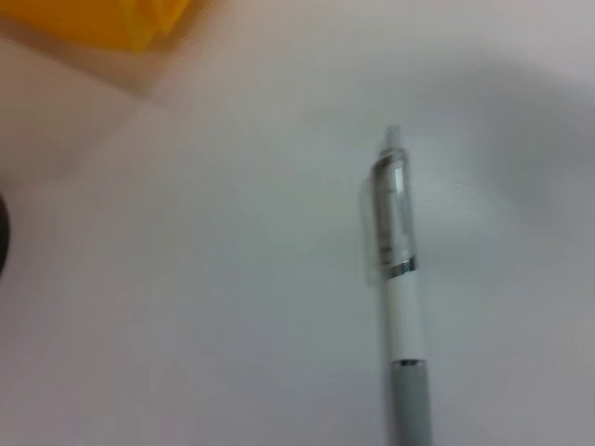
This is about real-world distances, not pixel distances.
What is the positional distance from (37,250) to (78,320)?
3.2 centimetres

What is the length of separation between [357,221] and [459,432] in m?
0.08

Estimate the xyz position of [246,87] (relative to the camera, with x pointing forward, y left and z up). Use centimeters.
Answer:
(24.4, 1.9, 5.9)

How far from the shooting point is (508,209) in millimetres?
227

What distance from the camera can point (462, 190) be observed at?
0.23 metres

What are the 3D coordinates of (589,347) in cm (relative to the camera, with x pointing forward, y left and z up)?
(20.9, -10.9, -4.5)

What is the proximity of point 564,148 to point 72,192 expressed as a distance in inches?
7.91

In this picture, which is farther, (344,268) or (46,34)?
(46,34)

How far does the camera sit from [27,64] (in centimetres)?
24.4

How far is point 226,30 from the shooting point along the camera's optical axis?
0.25 meters

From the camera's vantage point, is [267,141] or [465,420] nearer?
[465,420]

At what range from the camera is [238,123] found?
237 mm

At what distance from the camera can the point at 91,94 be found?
24.0cm

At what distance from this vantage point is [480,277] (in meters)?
0.22

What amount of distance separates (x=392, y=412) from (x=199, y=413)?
0.07 m

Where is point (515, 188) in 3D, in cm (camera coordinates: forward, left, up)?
(23.1, -9.1, 1.5)

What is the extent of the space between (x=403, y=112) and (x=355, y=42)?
0.04m

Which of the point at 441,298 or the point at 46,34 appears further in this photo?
the point at 46,34

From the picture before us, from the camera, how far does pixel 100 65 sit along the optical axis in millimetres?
245

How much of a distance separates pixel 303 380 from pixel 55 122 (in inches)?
5.68

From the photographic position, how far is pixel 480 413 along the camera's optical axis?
19.9 centimetres
